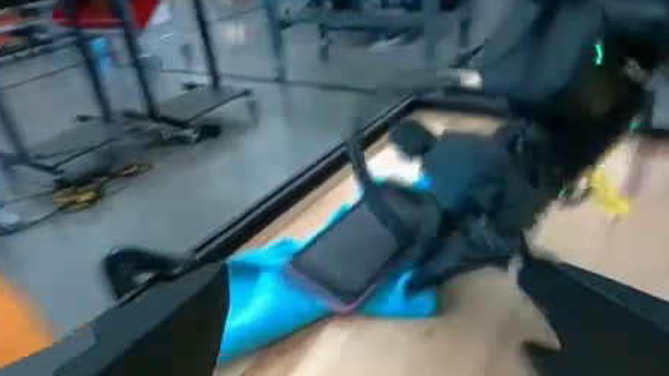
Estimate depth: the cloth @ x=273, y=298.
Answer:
14.4 in
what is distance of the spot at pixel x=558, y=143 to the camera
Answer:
12.2 in
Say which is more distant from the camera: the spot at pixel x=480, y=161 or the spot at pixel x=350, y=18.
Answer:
the spot at pixel x=350, y=18
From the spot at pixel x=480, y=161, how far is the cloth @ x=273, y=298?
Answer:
7.1 in
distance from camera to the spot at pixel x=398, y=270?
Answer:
15.0 in
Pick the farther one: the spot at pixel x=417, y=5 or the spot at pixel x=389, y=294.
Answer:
the spot at pixel x=417, y=5
